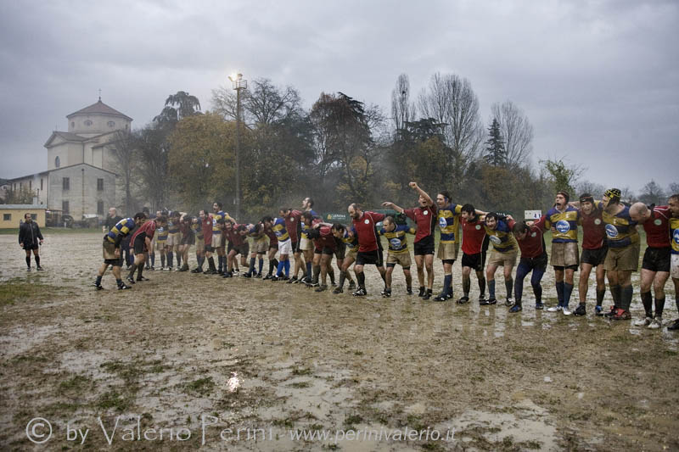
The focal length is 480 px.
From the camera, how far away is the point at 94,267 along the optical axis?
15492 millimetres

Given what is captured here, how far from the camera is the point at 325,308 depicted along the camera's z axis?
8695 millimetres

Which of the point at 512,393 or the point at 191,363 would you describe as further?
the point at 191,363

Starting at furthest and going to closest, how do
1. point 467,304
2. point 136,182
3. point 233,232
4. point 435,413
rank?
1. point 136,182
2. point 233,232
3. point 467,304
4. point 435,413

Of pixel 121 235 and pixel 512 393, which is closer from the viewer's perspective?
pixel 512 393

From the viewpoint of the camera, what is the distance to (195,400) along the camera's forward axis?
4219 millimetres

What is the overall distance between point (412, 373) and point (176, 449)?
97.0 inches

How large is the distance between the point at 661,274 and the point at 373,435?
5519mm

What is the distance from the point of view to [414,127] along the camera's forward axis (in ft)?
149

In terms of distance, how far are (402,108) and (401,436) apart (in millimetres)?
46242

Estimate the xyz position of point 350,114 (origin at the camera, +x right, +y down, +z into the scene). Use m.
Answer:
(0.94, -9.86, 42.56)

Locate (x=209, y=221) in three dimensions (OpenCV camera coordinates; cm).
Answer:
(-371, -12, 1366)

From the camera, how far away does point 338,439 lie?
3506 millimetres

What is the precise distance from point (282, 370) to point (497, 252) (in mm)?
5323

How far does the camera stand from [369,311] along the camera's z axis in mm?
8375

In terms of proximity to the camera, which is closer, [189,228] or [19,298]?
[19,298]

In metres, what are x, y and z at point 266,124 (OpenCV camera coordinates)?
(-6.64, -9.21, 43.44)

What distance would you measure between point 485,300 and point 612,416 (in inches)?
201

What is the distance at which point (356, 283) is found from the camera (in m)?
12.0

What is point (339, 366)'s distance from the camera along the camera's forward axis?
5.20 meters

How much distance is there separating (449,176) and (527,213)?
778cm

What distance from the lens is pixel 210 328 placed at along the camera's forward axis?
275 inches

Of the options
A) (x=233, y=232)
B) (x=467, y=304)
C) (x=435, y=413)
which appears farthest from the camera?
(x=233, y=232)
